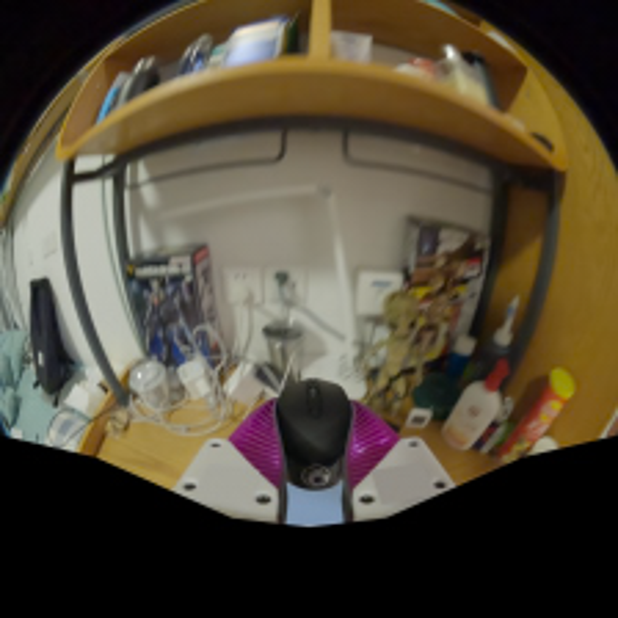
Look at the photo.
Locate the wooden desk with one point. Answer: [194, 442]
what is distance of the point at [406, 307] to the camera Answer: 40.5 cm
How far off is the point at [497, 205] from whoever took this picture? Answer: 39.2 cm
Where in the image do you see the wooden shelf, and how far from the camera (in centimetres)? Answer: [304, 106], 23.1 cm
